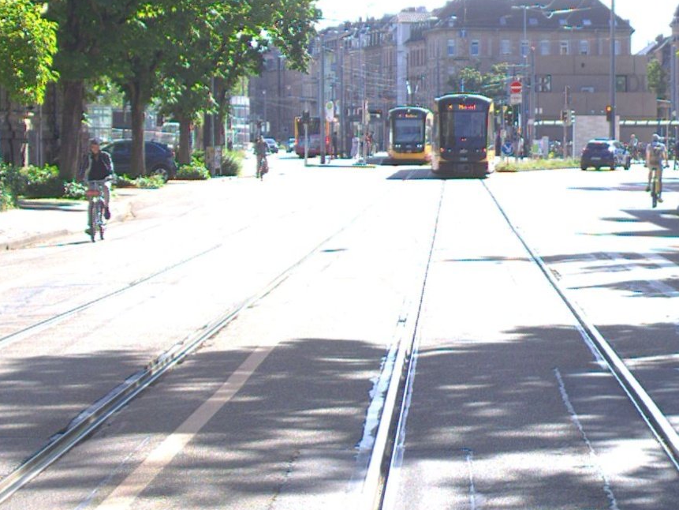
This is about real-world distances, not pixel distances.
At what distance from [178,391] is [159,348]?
10.9ft

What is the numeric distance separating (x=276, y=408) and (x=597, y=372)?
3162 millimetres

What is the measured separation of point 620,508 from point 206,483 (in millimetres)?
1932

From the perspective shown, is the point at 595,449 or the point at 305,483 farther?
the point at 595,449

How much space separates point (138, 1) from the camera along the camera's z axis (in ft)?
225

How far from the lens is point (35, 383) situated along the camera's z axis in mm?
16951

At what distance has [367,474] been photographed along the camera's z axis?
40.7 feet

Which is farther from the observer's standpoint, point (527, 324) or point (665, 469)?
point (527, 324)

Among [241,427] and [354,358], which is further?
[354,358]

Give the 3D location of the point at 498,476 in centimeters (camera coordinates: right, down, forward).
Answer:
(73, 101, 1238)

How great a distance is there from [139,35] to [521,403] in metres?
57.4

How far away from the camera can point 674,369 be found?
17.7 metres

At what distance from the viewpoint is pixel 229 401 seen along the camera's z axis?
15.7 m

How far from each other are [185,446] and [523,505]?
8.66 feet

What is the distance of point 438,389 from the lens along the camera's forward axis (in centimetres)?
1649

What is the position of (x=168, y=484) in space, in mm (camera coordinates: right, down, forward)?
(-754, 1001, 12019)

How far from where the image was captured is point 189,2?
76352 mm

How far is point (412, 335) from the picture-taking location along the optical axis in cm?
2095

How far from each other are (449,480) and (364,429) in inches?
88.2

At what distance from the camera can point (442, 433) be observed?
14036 millimetres

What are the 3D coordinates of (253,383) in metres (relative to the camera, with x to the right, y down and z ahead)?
(-0.53, 0.79, 16.88)

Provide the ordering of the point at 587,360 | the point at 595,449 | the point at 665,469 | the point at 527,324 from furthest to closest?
1. the point at 527,324
2. the point at 587,360
3. the point at 595,449
4. the point at 665,469

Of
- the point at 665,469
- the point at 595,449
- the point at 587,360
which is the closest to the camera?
the point at 665,469
